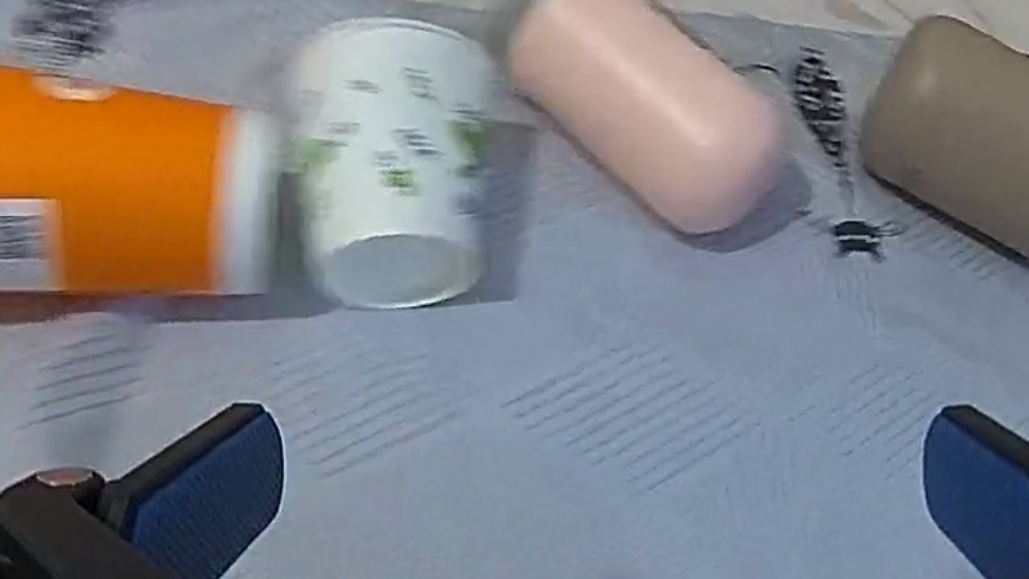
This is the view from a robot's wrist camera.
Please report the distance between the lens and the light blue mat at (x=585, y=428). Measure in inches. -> Somewhere near 13.3 inches.
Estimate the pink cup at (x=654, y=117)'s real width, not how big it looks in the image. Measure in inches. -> I'd put it at 2.3 inches.
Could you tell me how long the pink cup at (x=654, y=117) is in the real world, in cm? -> around 11.4 centimetres
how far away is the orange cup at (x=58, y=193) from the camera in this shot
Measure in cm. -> I'd estimate 27.5 centimetres.
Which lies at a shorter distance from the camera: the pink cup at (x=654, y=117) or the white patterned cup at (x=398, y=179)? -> The white patterned cup is closer to the camera.
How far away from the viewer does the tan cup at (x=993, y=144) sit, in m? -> Looks like 0.397 metres.
